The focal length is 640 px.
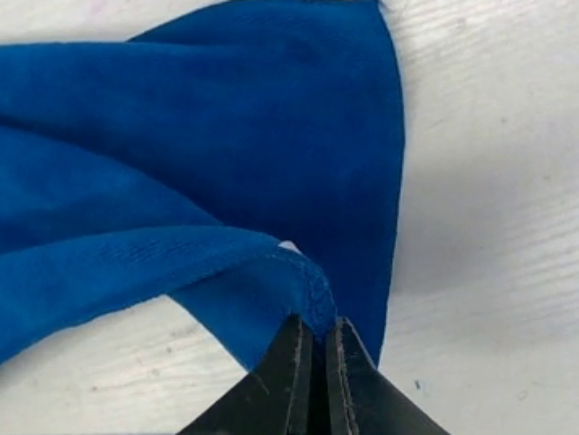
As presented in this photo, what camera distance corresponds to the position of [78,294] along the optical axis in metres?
0.28

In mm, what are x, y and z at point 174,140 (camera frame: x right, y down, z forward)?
(-46, -31, 265)

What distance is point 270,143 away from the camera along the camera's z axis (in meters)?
0.26

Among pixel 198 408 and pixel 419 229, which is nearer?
pixel 419 229

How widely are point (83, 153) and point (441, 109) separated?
0.15 metres

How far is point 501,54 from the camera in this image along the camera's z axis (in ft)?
0.78

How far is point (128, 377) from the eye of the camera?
0.30 metres

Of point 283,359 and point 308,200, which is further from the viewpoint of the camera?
point 308,200

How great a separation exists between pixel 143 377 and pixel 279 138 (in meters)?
0.13

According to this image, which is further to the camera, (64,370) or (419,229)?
(64,370)

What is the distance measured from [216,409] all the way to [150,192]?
18.8 cm

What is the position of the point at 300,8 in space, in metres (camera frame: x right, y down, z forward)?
(0.005, -0.079, 0.249)

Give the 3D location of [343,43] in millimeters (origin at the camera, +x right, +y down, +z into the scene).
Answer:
(21, -66, 246)

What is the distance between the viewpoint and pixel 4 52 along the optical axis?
0.28 metres

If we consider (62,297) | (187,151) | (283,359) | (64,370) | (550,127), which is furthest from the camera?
(64,370)

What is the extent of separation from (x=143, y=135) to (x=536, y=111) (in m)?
0.15

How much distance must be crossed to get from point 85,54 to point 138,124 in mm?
36

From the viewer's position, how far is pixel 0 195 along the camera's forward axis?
283 millimetres

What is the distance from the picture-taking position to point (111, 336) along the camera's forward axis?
300mm

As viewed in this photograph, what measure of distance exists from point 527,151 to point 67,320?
21.3 cm

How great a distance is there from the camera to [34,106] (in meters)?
0.28

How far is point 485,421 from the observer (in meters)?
0.26

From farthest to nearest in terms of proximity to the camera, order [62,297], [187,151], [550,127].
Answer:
[62,297]
[187,151]
[550,127]
